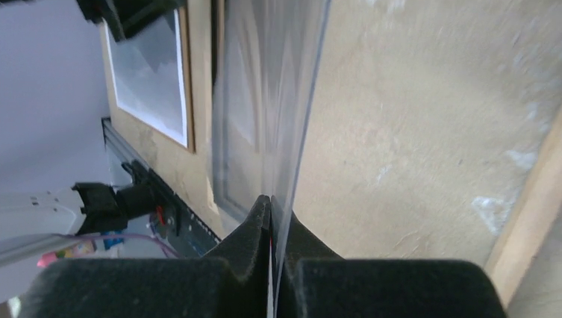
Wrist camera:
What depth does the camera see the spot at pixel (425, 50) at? 212 mm
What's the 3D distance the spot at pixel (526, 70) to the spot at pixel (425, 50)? 58 mm
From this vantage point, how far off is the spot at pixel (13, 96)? 642 mm
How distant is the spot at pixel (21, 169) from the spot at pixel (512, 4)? 897 mm
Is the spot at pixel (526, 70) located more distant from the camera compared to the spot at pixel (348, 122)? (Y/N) N
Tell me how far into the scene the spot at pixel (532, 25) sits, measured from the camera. 171 mm
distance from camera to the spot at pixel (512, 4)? 175 mm
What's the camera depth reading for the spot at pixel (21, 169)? 712 mm
